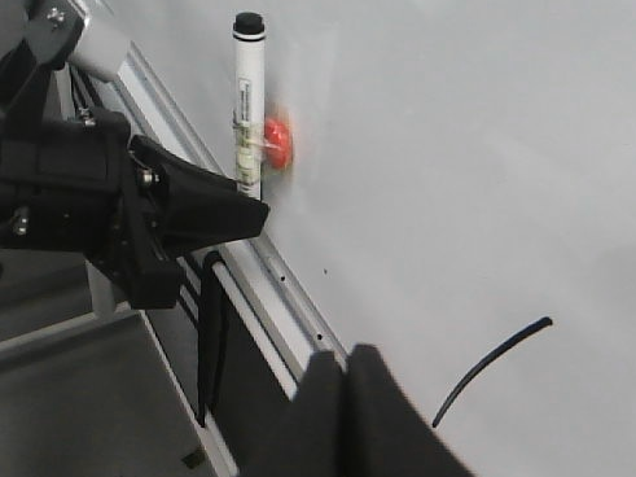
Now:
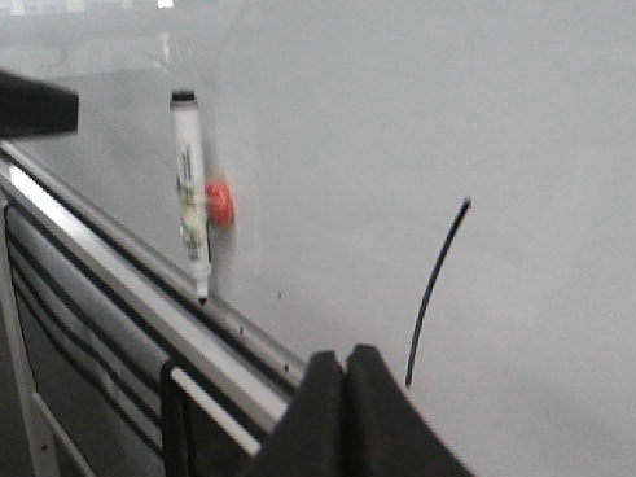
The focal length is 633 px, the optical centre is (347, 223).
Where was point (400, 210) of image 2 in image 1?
[477, 274]
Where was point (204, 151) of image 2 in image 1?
[266, 87]
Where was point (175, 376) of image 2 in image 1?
[217, 271]
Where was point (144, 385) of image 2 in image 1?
[187, 264]
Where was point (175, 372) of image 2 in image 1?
[217, 267]
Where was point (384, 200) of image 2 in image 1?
[460, 252]
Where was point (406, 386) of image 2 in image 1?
[438, 427]
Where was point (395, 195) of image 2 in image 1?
[475, 255]
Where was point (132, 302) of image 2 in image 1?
hidden
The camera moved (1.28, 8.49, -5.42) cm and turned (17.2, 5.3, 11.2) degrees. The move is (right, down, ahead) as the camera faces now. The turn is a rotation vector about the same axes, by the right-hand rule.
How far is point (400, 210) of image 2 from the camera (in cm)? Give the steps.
Same point in image 1: (477, 274)
Lens distortion: small
With the camera's turn undone = (477, 274) rotated by (-17.2, -5.3, -11.2) degrees = (450, 450)
Parallax in y = 450 - 210 = 240 px
Pixels from centre = 450 - 223 = 227 px
Depth = (focal length * move down - pixels from centre * move ahead) / parallax = (633 * 8.49 - 227 * (-5.42)) / 240 = (5374.17 - (-1230.34)) / 240 = 6604.51 / 240 = 27.5 cm
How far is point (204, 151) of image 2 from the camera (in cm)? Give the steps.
Same point in image 1: (266, 87)
Lens distortion: small
With the camera's turn undone = (266, 87) rotated by (-17.2, -5.3, -11.2) degrees = (201, 302)
Parallax in y = 302 - 151 = 151 px
Pixels from centre = 302 - 223 = 79 px
Depth = (focal length * move down - pixels from centre * move ahead) / parallax = (633 * 8.49 - 79 * (-5.42)) / 151 = (5374.17 - (-428.18)) / 151 = 5802.35 / 151 = 38.4 cm
